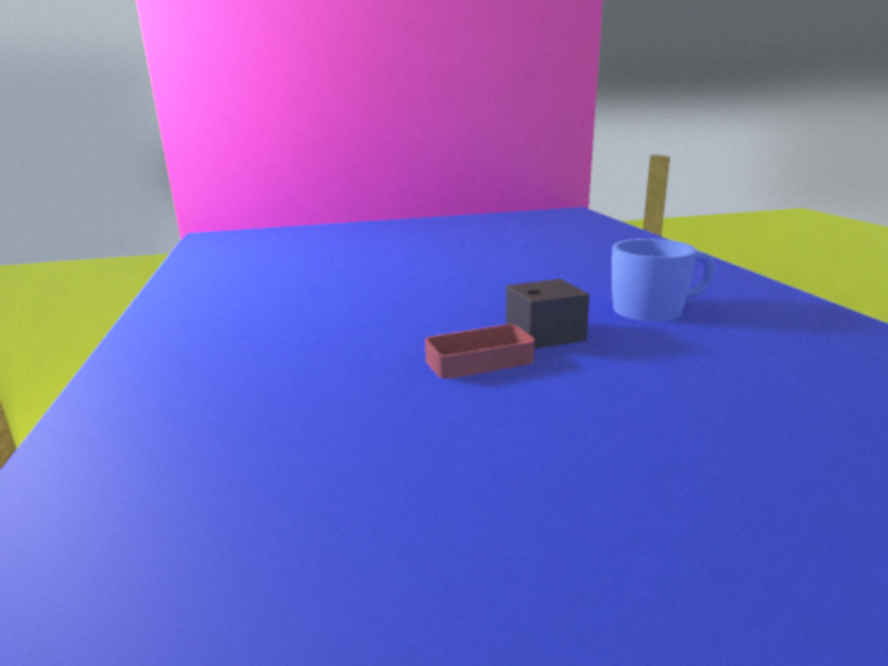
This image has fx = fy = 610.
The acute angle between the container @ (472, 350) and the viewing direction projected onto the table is 70°.
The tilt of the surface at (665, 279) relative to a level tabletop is 87°.
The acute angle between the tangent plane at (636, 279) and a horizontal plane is 86°.
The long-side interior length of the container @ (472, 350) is 8.6 centimetres.
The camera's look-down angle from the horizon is 22°.
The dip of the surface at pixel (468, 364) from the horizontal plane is 90°.
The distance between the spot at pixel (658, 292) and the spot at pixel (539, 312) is 14.2 centimetres.
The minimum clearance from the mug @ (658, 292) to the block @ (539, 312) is 6.5 centimetres.
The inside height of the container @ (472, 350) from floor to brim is 1.9 centimetres.
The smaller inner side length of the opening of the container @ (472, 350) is 4.4 centimetres.
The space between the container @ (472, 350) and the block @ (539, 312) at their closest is 0.8 centimetres.
